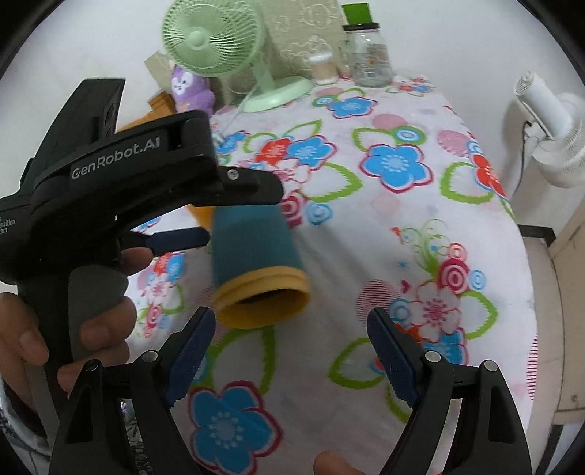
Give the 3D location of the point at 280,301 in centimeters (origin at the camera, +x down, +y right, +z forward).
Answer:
(3.7, -0.7, 15.7)

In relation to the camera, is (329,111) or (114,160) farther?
(329,111)

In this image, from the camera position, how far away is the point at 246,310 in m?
0.15

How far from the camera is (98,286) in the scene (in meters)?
0.08

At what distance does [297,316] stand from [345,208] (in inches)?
4.19

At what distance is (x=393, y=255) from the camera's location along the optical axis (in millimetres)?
162

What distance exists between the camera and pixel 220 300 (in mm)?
127

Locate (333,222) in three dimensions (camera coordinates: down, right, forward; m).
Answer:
(-0.025, 0.038, 0.197)

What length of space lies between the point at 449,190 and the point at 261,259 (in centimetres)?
18.6

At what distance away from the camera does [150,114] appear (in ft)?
1.83

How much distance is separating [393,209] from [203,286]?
194mm

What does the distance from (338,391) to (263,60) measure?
1.860 feet

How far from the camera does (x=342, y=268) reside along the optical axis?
0.17 m

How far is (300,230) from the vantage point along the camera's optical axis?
0.20 m

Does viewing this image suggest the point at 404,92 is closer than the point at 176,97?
Yes

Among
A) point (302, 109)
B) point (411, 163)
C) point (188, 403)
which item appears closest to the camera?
point (188, 403)

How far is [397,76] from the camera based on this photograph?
348 millimetres

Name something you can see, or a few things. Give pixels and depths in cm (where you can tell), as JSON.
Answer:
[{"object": "green fan", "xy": [216, 40]}, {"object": "purple plush", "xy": [191, 87], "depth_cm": 43.9}]
